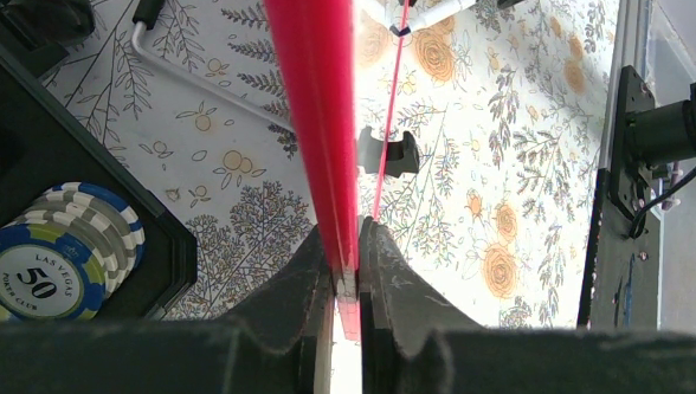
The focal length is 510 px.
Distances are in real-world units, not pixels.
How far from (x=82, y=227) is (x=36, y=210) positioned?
0.050 ft

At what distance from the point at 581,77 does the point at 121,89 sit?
470 millimetres

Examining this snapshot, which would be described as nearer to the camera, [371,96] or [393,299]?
[393,299]

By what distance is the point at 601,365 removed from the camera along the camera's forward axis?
3.3 centimetres

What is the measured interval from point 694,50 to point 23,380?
98.3 centimetres

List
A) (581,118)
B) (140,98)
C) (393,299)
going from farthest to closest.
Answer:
(581,118) → (140,98) → (393,299)

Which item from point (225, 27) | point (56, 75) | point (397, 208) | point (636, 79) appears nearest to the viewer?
point (56, 75)

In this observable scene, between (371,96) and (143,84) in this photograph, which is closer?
(143,84)

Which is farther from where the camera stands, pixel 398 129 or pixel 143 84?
pixel 398 129

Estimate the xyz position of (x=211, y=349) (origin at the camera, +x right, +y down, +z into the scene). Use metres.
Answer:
(-0.009, 0.010, 0.034)

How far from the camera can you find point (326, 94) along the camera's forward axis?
0.06 meters

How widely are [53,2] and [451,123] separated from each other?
0.881ft

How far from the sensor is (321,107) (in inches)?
2.29

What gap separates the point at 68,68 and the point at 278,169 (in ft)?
0.37

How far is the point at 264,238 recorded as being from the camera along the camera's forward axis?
26.9cm

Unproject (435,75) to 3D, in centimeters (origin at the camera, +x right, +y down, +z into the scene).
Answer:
(6.6, -9.3, 38.2)

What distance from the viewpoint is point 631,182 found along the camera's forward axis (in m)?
0.54

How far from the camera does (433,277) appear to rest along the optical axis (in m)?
0.34

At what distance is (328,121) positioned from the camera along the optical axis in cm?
6.0

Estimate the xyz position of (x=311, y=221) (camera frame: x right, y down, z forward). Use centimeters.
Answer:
(-2.0, 1.4, 28.7)

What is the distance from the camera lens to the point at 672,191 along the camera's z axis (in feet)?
1.71

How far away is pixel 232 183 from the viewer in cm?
26.3

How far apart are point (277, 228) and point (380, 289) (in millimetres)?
186
